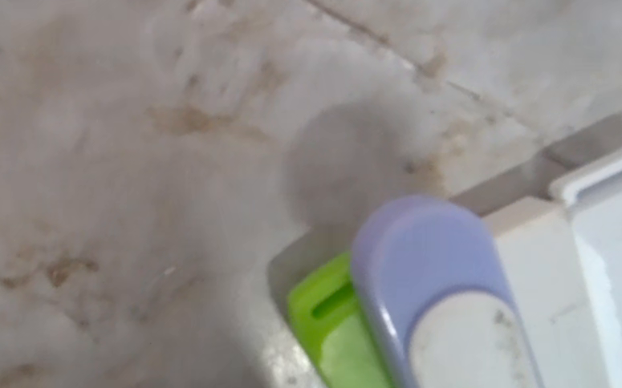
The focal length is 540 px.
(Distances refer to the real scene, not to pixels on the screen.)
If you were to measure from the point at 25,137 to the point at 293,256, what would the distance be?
44mm

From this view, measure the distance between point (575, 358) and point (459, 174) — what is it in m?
0.03

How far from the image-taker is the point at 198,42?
74 millimetres

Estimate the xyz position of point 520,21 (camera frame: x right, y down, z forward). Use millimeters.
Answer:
(28, -23, 90)

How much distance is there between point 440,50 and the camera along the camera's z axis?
0.09 m

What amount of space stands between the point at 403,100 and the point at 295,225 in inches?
0.91

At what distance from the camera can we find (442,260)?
0.08m

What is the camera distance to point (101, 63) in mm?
69

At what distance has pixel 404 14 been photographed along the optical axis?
0.275 ft

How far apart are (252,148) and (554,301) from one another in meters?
0.05

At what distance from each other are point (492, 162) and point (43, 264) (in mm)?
69

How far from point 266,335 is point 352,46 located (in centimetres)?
4.3

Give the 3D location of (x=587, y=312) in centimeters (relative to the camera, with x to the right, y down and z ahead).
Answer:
(3.7, 1.6, 9.6)

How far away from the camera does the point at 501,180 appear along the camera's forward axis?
9.6 cm

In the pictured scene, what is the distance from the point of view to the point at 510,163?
9.5cm

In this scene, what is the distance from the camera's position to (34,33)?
6.5 centimetres

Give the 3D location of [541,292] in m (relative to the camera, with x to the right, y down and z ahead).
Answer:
(0.030, 0.013, 0.092)

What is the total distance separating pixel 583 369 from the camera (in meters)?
0.10
